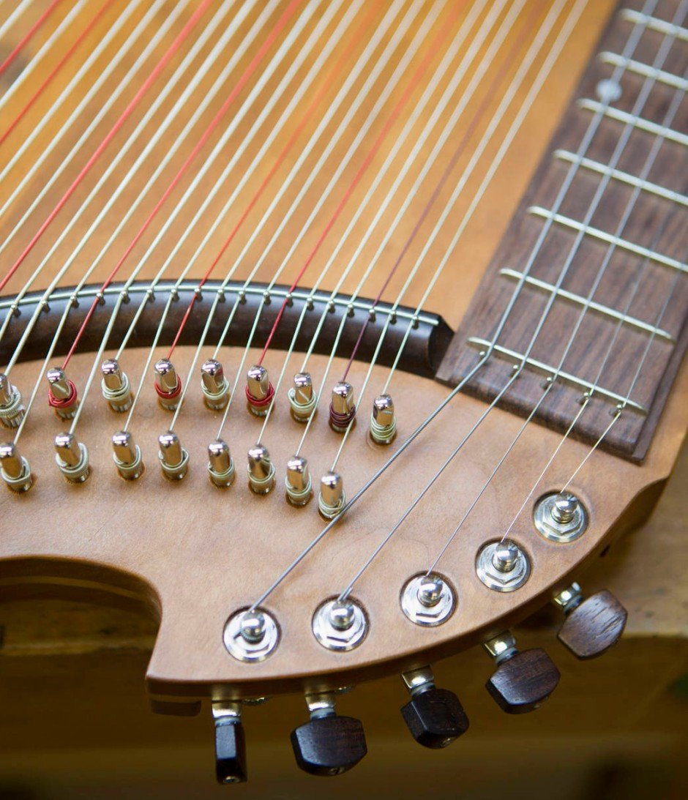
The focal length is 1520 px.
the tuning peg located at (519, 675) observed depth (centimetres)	38.4
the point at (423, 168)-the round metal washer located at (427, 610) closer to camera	round metal washer located at (427, 610)
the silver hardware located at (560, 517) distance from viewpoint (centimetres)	40.0
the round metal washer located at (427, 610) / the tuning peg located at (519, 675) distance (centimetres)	2.8
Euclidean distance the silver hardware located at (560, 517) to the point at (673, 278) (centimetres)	9.9
